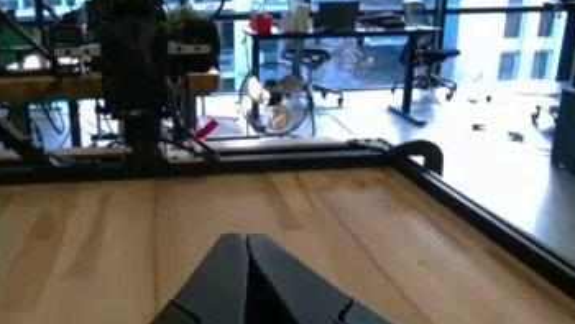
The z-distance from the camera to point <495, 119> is 4.79 meters.
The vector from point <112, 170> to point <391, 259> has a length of 0.41 meters.
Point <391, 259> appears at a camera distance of 0.54 meters.
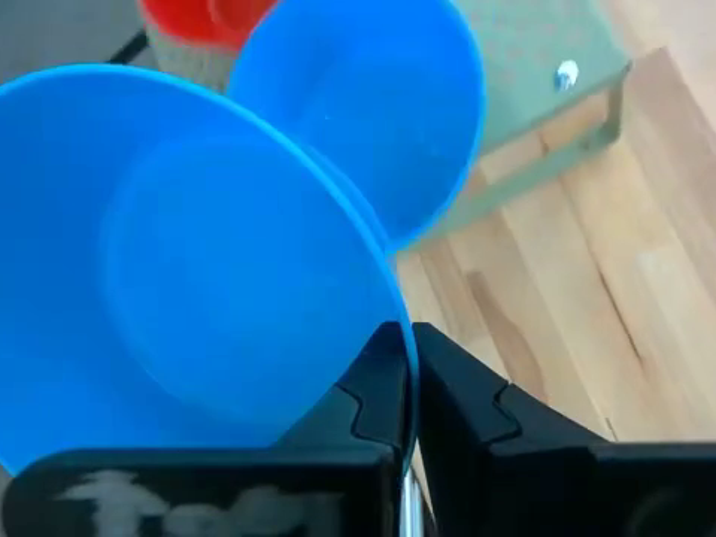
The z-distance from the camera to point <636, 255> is 0.30 meters.
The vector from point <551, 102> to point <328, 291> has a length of 0.13 meters.
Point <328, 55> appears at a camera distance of 0.22 meters.
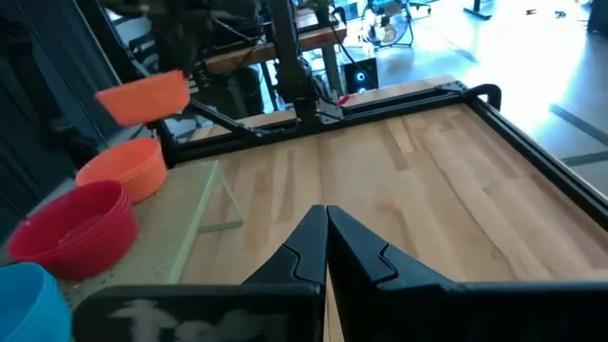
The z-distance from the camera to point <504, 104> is 2.27 meters.
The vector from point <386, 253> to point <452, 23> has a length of 4.95 meters.
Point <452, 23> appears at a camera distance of 4.14 meters.
